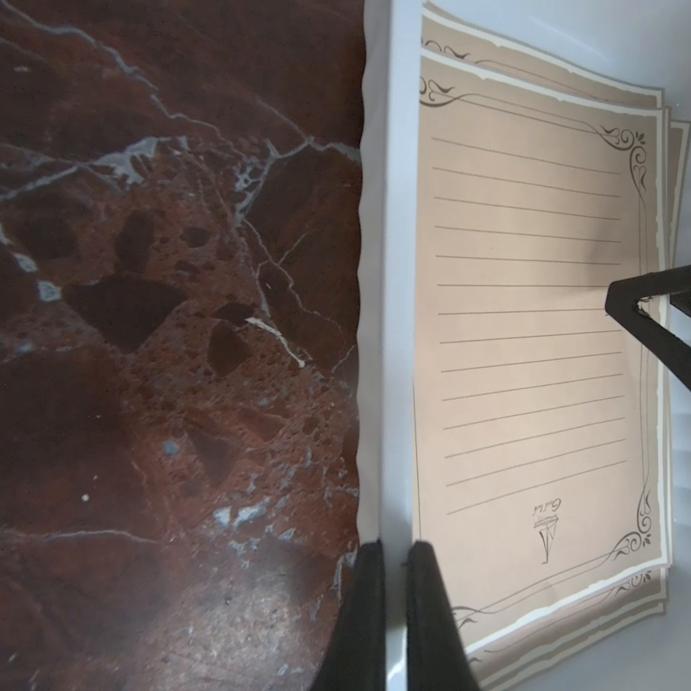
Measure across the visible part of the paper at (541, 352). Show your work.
True size ≈ 25.0 cm
Opposite edges: (541, 87), (542, 617)
Size in pixels = √((542 - 541)² + (617 - 87)²) = 530 px
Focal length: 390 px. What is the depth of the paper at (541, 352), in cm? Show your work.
Depth = focal length · true size / size in pixels = 390 · 25.0 / 530 = 18.4 cm
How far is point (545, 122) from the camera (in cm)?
19.2
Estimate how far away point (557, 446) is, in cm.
20.0
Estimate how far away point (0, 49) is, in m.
0.114
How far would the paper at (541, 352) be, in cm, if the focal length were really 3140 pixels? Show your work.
Depth = focal length · true size / size in pixels = 3140 · 25.0 / 530 = 148.1 cm
